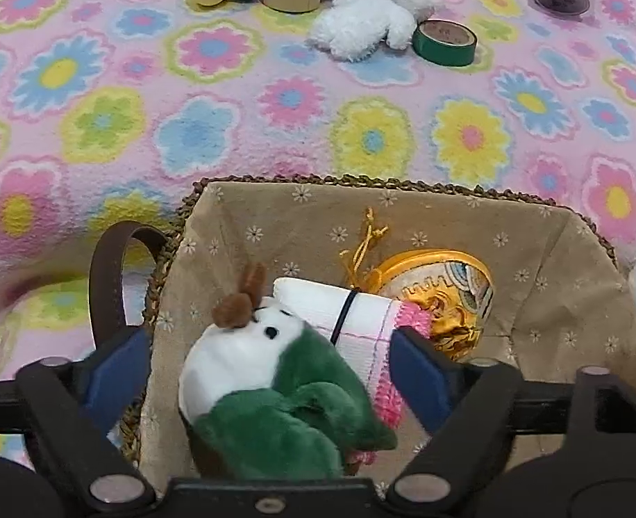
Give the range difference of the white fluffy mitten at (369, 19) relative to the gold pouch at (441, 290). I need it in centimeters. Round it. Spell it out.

Nine centimetres.

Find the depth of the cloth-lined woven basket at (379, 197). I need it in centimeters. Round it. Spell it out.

Twenty-eight centimetres.

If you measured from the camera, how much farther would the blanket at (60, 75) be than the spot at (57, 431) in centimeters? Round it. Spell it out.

Twenty-three centimetres.

